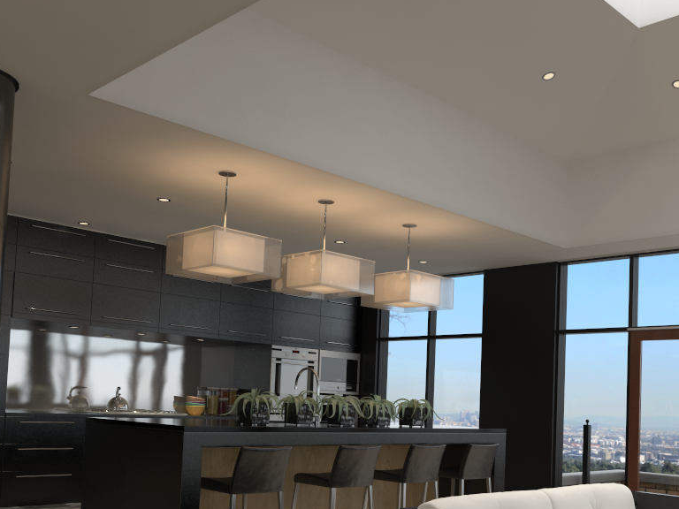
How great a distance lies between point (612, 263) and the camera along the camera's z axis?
755cm

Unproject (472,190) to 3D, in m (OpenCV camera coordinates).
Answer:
(1.06, -0.50, 6.33)

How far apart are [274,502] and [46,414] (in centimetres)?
264

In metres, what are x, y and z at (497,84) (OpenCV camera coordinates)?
(1.18, -1.26, 6.06)

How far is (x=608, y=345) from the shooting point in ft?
24.3

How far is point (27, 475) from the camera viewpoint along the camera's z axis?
6610mm

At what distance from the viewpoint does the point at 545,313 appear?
7.86 meters

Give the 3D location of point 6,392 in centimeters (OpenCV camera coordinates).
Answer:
(-314, 130, 729)

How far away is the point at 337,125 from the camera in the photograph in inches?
210

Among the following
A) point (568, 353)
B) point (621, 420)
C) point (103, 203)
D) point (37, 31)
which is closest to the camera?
point (37, 31)

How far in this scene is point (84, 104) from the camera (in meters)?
4.25

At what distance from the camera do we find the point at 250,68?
487cm

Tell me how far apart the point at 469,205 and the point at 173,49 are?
2728 millimetres

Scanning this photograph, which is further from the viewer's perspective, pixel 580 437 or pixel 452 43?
pixel 580 437

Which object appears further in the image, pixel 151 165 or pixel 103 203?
pixel 103 203

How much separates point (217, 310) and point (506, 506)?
16.2 ft

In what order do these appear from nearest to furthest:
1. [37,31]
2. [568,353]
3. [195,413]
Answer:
[37,31] → [568,353] → [195,413]

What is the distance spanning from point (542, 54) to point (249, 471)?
3596 mm

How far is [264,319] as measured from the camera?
8650 mm

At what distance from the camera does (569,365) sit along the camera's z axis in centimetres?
767

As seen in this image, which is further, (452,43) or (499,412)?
(499,412)

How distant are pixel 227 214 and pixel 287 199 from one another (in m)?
0.77

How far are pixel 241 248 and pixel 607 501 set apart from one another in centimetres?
273
